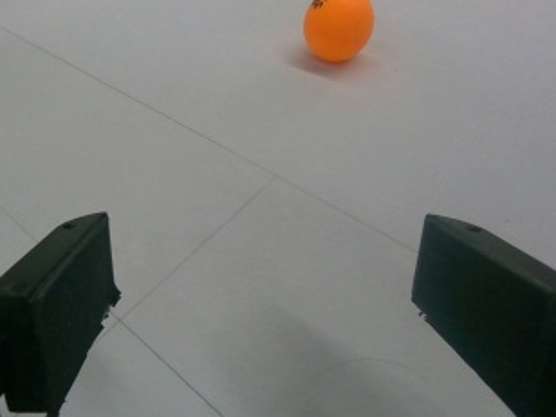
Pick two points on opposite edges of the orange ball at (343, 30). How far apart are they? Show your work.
True size ≈ 3.8 cm
Opposite edges: (304, 30), (372, 30)
Apparent size = 372 − 304 = 68 px
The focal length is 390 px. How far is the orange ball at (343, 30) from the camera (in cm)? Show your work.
Depth = focal length × true size ÷ apparent size = 390 × 3.8 ÷ 68 = 21.8 cm
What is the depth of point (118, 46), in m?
0.264
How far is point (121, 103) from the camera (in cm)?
22.0
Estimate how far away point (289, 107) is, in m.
0.214
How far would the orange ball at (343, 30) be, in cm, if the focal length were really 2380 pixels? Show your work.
Depth = focal length × true size ÷ apparent size = 2380 × 3.8 ÷ 68 = 133.0 cm
